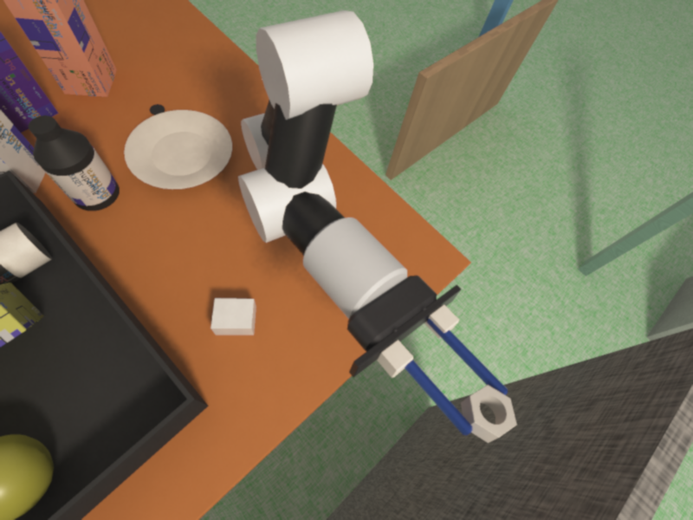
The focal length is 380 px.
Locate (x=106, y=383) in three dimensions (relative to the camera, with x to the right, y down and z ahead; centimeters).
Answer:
(-29.7, 15.2, 47.2)

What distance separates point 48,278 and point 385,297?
0.48 metres

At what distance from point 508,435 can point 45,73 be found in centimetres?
98.0

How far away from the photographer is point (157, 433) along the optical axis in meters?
0.40

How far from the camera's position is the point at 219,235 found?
58.2cm

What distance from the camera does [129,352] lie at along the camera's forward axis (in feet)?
1.61

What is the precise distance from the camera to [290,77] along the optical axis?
28.5 centimetres

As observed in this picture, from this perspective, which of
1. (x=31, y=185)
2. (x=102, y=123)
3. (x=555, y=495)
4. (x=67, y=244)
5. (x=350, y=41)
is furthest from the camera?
(x=102, y=123)

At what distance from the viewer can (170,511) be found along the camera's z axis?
426 millimetres

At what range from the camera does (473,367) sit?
30.3 cm

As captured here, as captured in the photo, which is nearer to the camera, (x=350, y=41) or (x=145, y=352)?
(x=350, y=41)

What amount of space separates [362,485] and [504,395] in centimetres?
93.6

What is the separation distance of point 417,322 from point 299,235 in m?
0.13

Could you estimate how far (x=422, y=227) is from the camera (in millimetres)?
631

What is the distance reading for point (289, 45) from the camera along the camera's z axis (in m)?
0.28

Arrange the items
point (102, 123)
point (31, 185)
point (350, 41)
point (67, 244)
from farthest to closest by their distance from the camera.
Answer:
point (102, 123) > point (31, 185) > point (67, 244) > point (350, 41)

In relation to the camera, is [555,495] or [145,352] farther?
[145,352]

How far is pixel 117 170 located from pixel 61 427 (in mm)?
378

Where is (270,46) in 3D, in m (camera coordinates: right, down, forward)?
(-0.057, -0.160, 0.287)

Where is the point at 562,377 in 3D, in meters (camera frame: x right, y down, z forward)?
(0.327, 0.178, 0.579)

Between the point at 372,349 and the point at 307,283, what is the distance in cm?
28.8

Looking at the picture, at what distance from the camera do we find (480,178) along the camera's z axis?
1.69 meters

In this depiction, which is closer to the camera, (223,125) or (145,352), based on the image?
(145,352)
